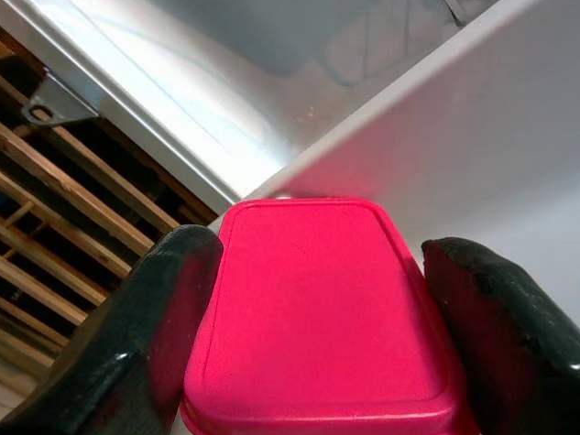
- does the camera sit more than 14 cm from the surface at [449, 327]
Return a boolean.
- False
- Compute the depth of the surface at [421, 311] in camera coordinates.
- About 8.8 cm from the camera.
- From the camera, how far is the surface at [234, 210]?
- 12.5 cm, roughly.
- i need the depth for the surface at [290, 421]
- Looks like 6.6 cm.
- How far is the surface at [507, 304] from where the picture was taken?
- 6.5 cm from the camera.
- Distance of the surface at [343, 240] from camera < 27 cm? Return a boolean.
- True
